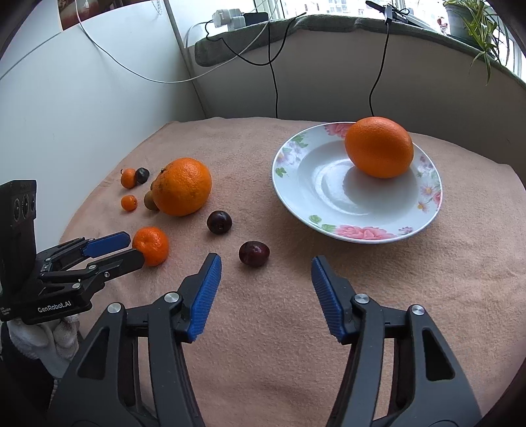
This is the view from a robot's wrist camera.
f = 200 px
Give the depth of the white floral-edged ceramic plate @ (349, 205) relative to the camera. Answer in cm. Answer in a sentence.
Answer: The estimated depth of the white floral-edged ceramic plate @ (349, 205) from the camera is 18.3 cm.
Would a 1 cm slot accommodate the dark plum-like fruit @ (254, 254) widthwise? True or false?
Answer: False
